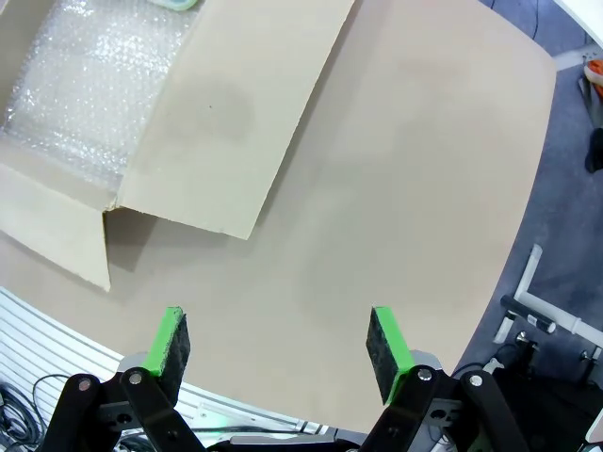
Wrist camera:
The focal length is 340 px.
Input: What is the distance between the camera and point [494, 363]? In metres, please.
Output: 1.295
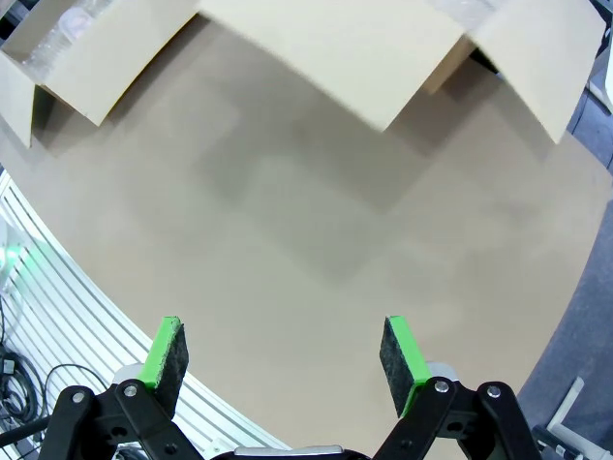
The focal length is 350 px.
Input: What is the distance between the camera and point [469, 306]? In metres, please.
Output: 0.396
